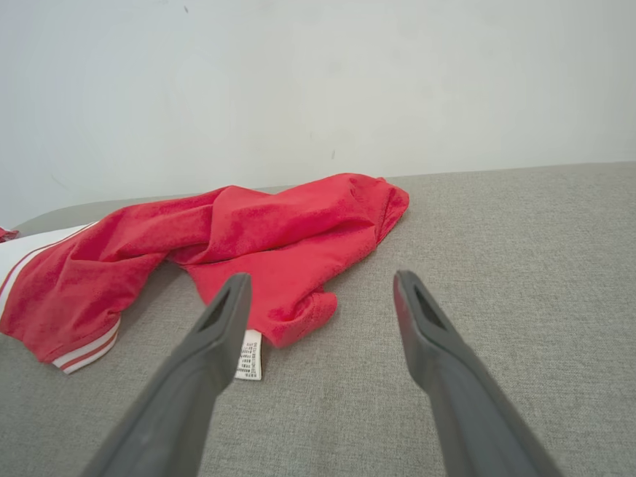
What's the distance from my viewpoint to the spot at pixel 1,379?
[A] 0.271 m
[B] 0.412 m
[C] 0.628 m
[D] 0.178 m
[A] 0.271 m
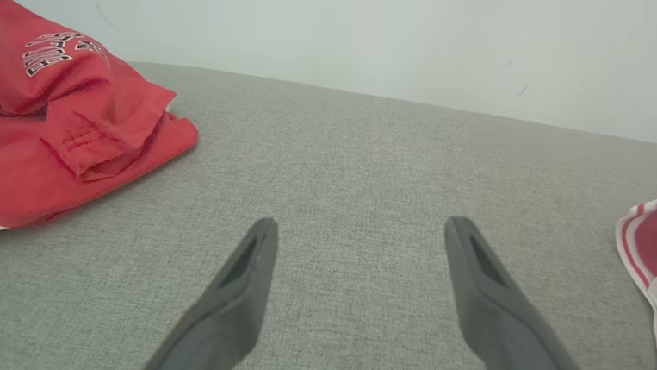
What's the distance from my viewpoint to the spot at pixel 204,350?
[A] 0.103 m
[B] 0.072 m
[B] 0.072 m
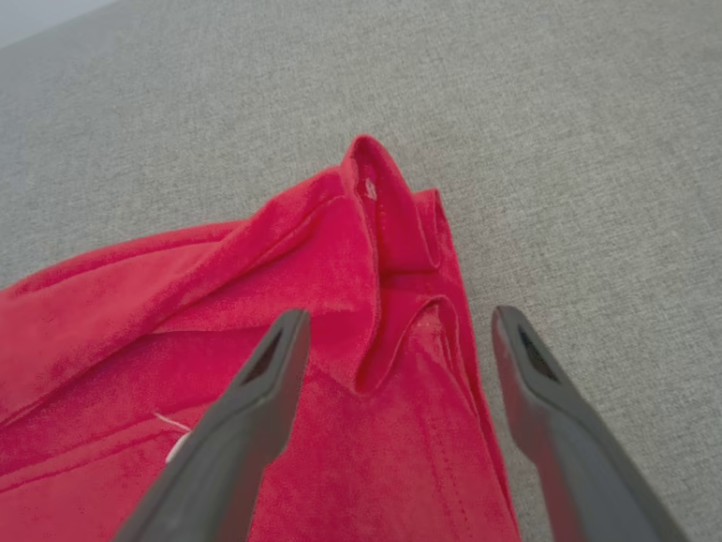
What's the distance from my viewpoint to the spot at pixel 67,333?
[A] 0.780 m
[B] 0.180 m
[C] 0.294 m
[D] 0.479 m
[B] 0.180 m
